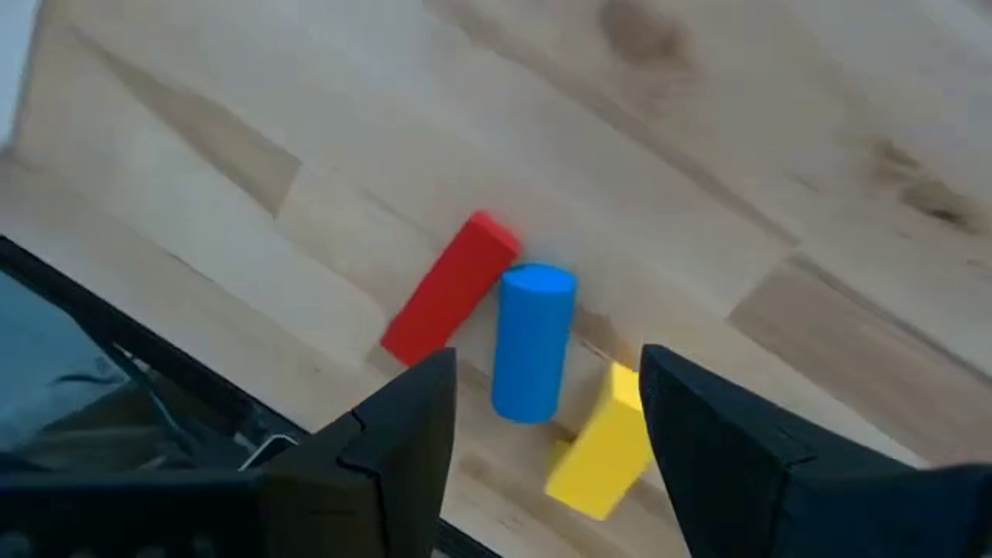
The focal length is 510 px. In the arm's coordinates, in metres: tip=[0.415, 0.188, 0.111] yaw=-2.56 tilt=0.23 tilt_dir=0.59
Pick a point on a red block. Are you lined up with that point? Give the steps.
Red block: pixel (481, 253)
Spot straight below the gripper: (592, 235)
Error right in the image ≈ -0.043 m
Error up in the image ≈ -0.007 m
Image right, in the arm's axes = (cos(yaw), sin(yaw)) = (cos(-2.56), sin(-2.56)) = (-0.836, -0.549)
Image up, in the arm's axes = (-sin(yaw), cos(yaw)) = (0.549, -0.836)
Move = error right · image right + error up · image up = -0.043 · (-0.836, -0.549) + (-0.007) · (0.549, -0.836) = (0.032, 0.029) m
Target = tip + move = (0.415, 0.188) + (0.032, 0.029) = (0.447, 0.217) m
Distance to move = √(0.032² + 0.029²) = 0.043 m
Lined up (within 0.02 m)? 0.043 ≥ 0.02, so no
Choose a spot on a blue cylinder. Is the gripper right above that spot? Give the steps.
Blue cylinder: pixel (538, 285)
Spot straight below the gripper: (592, 235)
Error right in the image ≈ -0.018 m
Error up in the image ≈ -0.016 m
Image right, in the arm's axes = (cos(yaw), sin(yaw)) = (cos(-2.56), sin(-2.56)) = (-0.836, -0.549)
Image up, in the arm's axes = (-sin(yaw), cos(yaw)) = (0.549, -0.836)
Move = error right · image right + error up · image up = -0.018 · (-0.836, -0.549) + (-0.016) · (0.549, -0.836) = (0.006, 0.023) m
Target = tip + move = (0.415, 0.188) + (0.006, 0.023) = (0.421, 0.211) m
Distance to move = √(0.006² + 0.023²) = 0.024 m
Lined up (within 0.02 m)? 0.024 ≥ 0.02, so no
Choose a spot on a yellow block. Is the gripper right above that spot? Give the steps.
Yellow block: pixel (597, 467)
Spot straight below the gripper: (592, 235)
Error right in the image ≈ 0.011 m
Error up in the image ≈ -0.095 m
Image right, in the arm's axes = (cos(yaw), sin(yaw)) = (cos(-2.56), sin(-2.56)) = (-0.836, -0.549)
Image up, in the arm's axes = (-sin(yaw), cos(yaw)) = (0.549, -0.836)
Move = error right · image right + error up · image up = 0.011 · (-0.836, -0.549) + (-0.095) · (0.549, -0.836) = (-0.061, 0.073) m
Target = tip + move = (0.415, 0.188) + (-0.061, 0.073) = (0.354, 0.261) m
Distance to move = √((-0.061)² + 0.073²) = 0.095 m
Lined up (within 0.02 m)? 0.095 ≥ 0.02, so no
